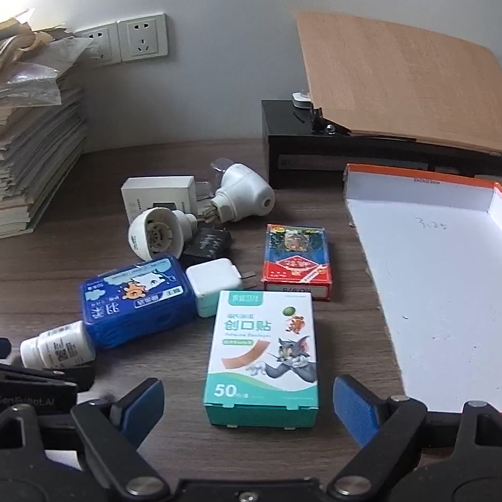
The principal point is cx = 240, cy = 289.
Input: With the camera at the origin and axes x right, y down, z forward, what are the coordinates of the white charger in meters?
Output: (-0.028, -0.014, 0.285)
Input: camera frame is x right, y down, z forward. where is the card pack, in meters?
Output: (0.043, -0.032, 0.313)
